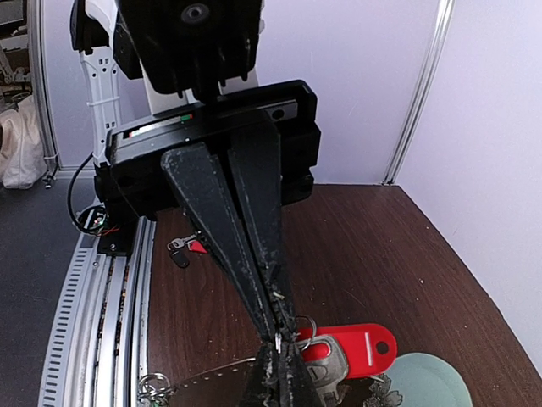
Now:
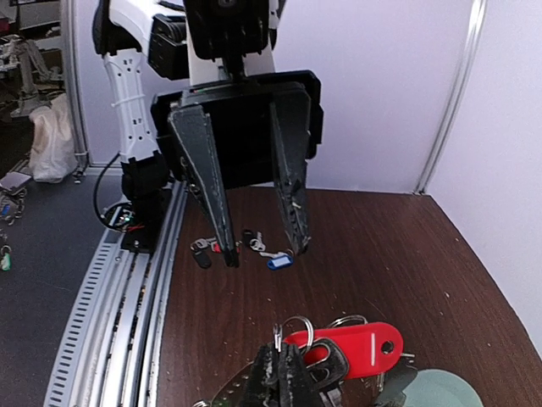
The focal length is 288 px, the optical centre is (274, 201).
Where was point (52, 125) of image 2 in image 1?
[20, 128]
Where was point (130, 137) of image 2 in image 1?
[103, 141]
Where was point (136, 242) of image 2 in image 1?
[113, 245]
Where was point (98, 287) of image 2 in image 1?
[78, 294]
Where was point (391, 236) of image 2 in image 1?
[363, 226]
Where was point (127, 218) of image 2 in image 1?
[101, 221]
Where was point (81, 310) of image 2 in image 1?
[63, 319]
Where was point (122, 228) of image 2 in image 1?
[97, 232]
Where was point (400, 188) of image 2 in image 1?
[368, 180]
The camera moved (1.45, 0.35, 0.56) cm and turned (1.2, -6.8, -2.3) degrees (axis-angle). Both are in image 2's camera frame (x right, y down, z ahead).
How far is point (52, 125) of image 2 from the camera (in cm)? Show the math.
Same point in image 1: (20, 128)
Lens distortion: too large to triangulate
Estimated depth ≈ 55.8 cm
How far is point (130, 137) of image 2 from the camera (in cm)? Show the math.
Same point in image 1: (103, 141)
Lens distortion: too large to triangulate
Estimated depth ≈ 43.8 cm
